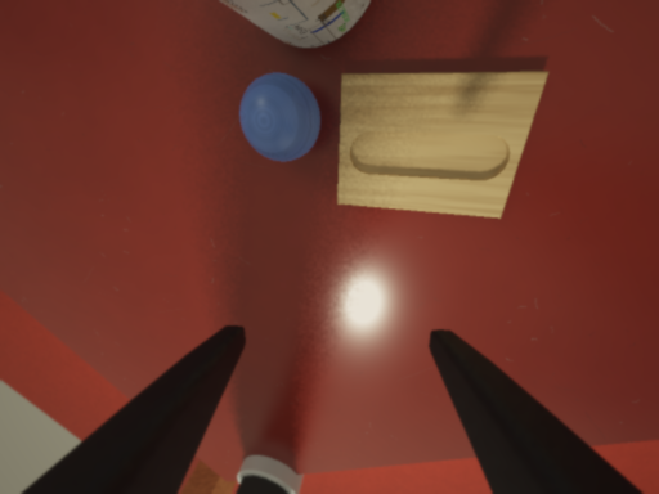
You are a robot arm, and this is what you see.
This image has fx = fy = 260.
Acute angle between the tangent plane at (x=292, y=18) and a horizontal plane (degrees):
90
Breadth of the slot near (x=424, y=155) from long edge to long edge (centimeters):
2.3
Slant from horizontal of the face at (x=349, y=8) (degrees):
90
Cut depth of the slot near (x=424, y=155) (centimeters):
0.5
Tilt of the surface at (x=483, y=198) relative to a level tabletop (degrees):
0
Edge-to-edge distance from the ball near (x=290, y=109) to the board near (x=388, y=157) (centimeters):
1.2
